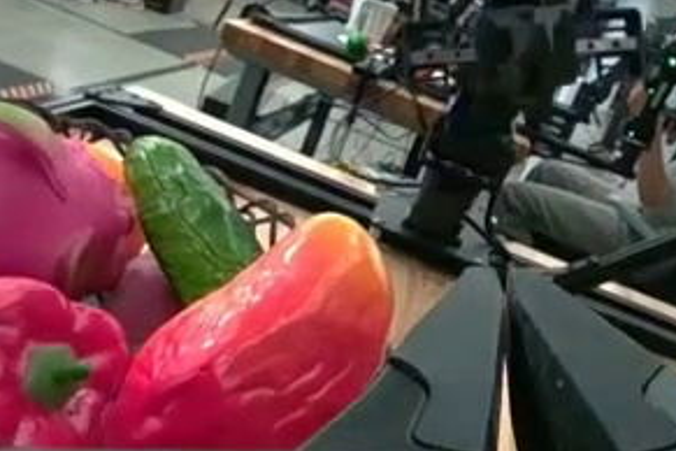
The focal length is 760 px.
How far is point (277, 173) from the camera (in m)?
0.797
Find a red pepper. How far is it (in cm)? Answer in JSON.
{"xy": [1, 368], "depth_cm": 23.1}
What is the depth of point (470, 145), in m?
0.739
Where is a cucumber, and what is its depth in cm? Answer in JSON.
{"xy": [200, 238], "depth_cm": 32.0}
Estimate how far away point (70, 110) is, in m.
0.729
